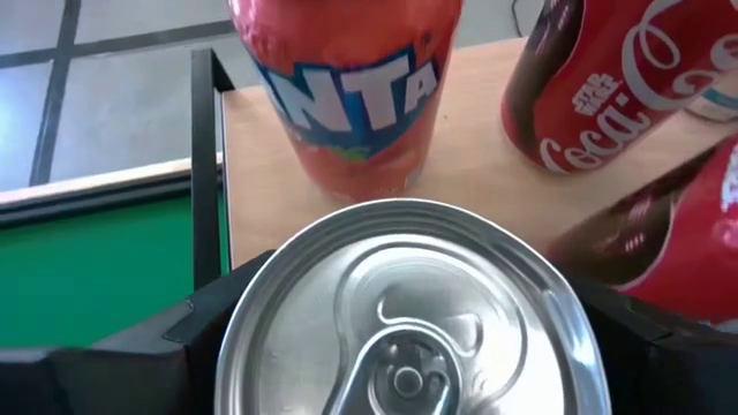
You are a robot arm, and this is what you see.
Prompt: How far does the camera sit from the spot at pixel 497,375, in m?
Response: Looks like 0.064 m.

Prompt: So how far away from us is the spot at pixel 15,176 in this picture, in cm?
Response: I'd say 130.3 cm.

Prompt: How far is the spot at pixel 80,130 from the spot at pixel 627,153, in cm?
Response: About 168.5 cm apart.

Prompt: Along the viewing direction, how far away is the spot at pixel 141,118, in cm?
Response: It's 135.7 cm away.

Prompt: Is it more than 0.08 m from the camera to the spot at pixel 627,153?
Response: Yes.

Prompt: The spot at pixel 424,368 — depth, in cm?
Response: It's 6.5 cm away.

